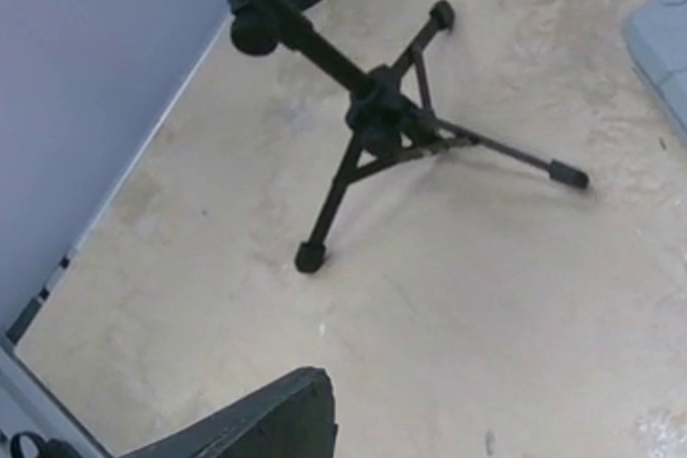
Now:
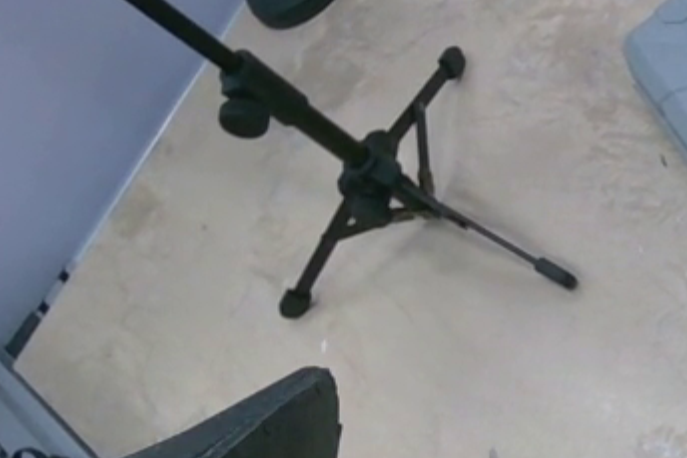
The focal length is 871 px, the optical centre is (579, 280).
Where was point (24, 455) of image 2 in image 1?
[23, 438]
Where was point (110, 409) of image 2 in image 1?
[109, 392]
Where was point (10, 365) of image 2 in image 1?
[11, 350]
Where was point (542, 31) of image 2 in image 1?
[542, 16]
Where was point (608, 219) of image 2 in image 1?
[606, 202]
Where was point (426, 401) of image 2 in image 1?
[423, 383]
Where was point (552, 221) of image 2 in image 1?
[550, 204]
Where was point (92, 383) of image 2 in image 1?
[92, 367]
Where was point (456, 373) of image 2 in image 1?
[453, 355]
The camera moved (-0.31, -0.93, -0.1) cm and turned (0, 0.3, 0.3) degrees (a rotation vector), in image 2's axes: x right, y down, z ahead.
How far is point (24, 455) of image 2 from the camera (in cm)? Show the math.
In image 1: (23, 438)
Lens distortion: too large to triangulate
Estimated depth ≈ 59.8 cm
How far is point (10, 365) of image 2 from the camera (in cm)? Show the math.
In image 1: (11, 350)
Lens distortion: too large to triangulate
Estimated depth ≈ 66.8 cm
